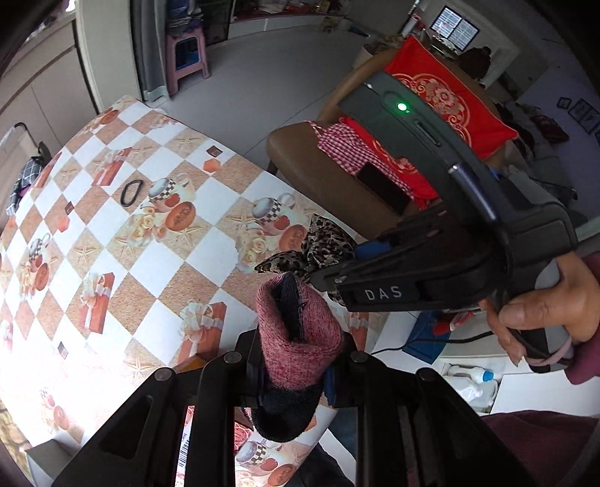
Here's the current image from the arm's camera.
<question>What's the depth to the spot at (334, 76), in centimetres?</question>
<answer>155.0 centimetres</answer>
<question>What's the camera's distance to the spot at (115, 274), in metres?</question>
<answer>0.258 metres</answer>
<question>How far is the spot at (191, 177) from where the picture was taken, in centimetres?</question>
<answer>33.3 centimetres</answer>
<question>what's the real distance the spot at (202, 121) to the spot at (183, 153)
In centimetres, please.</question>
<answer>98.2 centimetres</answer>
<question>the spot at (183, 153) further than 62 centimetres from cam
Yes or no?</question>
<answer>No</answer>
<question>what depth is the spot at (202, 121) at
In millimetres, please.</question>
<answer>1064 millimetres</answer>
